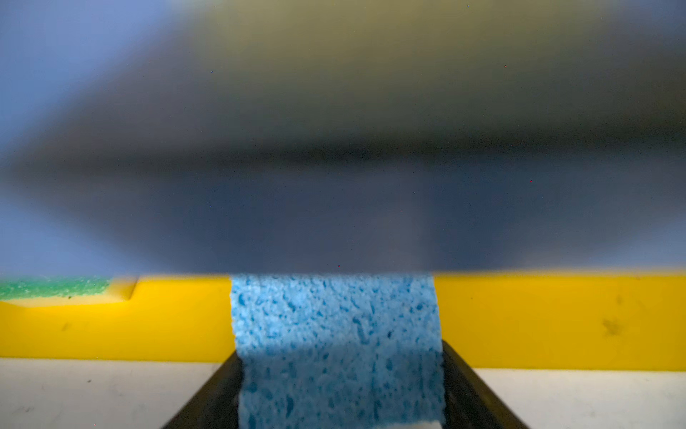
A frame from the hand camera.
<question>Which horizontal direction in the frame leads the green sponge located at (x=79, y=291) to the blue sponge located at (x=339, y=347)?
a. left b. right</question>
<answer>b</answer>
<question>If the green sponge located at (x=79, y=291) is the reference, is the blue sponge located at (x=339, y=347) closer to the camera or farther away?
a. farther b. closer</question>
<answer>b</answer>
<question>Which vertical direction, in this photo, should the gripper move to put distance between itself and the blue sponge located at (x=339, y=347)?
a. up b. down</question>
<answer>b</answer>
